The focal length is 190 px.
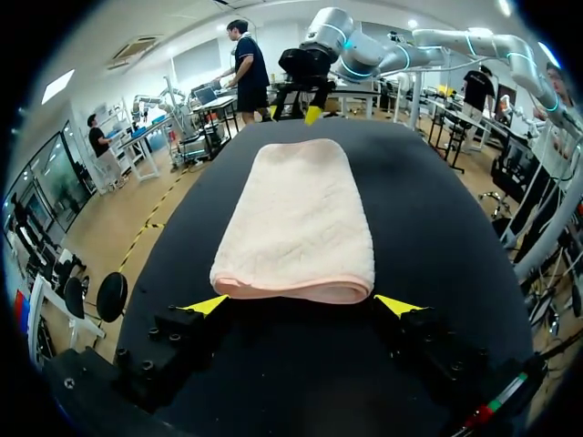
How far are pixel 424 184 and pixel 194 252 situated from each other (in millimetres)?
459

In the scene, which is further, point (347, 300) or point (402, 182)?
point (402, 182)

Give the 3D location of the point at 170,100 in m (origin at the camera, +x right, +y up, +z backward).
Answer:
(-1.610, 1.568, -1.639)

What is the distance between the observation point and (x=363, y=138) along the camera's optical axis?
1.690 ft

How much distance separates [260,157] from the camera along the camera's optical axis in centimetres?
38.5

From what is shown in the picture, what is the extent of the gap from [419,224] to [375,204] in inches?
3.31

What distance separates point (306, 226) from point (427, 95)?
4.656 m

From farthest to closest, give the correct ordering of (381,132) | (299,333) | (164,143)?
(164,143) → (381,132) → (299,333)

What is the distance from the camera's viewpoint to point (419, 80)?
4.778 ft

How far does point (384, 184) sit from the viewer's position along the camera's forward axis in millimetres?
351

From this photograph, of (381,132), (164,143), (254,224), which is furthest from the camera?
(164,143)

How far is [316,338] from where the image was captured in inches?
7.07

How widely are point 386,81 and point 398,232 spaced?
377.7 cm

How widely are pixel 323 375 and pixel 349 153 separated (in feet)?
1.497

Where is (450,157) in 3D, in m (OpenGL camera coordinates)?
(1.993, 0.887, -1.847)

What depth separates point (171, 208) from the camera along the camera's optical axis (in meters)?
1.533

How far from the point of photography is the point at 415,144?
19.46 inches

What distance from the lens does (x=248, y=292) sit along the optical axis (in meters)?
0.175

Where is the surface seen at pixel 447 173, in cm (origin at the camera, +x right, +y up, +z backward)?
(38.5, 13.4, -37.8)

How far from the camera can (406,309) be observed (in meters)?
0.078

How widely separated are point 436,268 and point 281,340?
0.224 m

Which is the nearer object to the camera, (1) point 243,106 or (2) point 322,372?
(2) point 322,372

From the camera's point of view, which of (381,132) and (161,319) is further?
(381,132)
